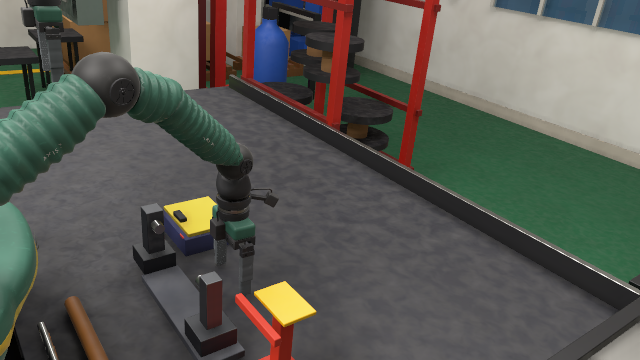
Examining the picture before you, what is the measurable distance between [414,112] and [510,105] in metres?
2.399

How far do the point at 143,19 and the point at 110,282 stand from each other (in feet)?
10.156

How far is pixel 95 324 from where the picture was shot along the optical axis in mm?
982

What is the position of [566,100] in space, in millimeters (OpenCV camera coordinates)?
(2276, -734, 4884)

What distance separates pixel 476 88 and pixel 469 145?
1.295 meters

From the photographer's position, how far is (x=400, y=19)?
6.351m

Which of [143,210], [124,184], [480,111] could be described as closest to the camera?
[143,210]

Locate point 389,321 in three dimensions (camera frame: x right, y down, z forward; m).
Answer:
(0.140, 0.285, 1.065)

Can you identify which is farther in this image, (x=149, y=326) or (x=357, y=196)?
(x=357, y=196)

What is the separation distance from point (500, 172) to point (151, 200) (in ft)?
10.751

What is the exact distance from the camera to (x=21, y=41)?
6.210 m

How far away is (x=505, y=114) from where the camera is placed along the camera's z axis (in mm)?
5408

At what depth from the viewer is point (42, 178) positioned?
1.485 m

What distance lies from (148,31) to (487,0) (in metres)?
3.395

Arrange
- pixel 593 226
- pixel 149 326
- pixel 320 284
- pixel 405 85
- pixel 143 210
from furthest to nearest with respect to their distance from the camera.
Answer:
pixel 405 85 > pixel 593 226 > pixel 320 284 > pixel 143 210 > pixel 149 326

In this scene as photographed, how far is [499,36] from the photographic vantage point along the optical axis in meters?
5.320

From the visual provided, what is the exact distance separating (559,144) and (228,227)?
452.1 cm

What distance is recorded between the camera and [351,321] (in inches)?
41.51

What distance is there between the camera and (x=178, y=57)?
158.33 inches

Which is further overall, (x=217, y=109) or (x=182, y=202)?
(x=217, y=109)

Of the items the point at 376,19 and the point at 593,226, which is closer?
the point at 593,226

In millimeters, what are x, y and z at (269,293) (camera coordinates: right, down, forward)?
(-80, 180, 839)

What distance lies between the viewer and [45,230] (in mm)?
1250
